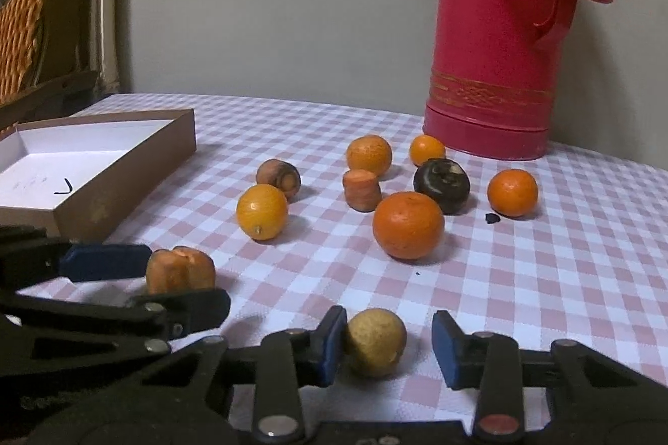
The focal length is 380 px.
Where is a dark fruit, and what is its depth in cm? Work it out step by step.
Position in the image: (442, 179)
Edge pixels: (421, 165), (466, 200)
Apparent size = sqrt((466 - 421)**2 + (200 - 165)**2) = 57 px
Physical size ~ 4.2 cm
Distance = focal length * physical size / apparent size = 380 * 4.2 / 57 = 28.0 cm
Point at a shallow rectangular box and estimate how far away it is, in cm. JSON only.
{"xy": [72, 177], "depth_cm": 27.8}
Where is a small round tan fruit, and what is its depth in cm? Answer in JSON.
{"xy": [375, 339], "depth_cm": 12.6}
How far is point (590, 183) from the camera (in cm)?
35.0
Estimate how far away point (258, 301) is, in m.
0.18
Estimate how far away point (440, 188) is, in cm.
26.3
